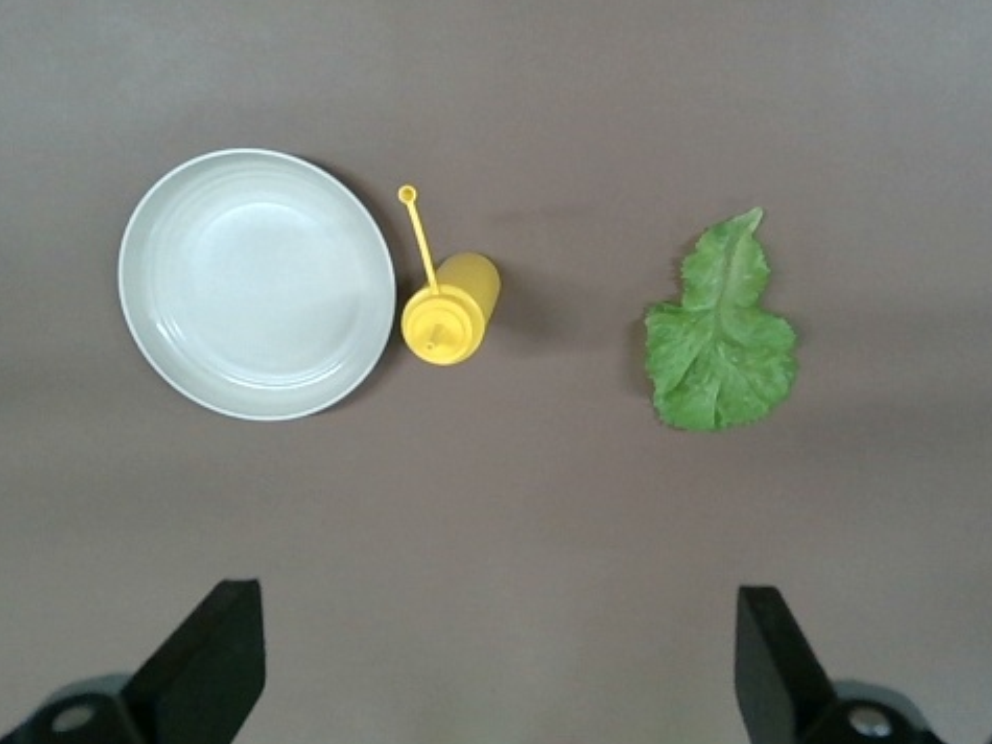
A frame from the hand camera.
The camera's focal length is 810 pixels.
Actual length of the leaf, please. 137 mm.
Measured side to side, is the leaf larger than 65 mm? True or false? True.
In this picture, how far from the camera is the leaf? 599 mm.
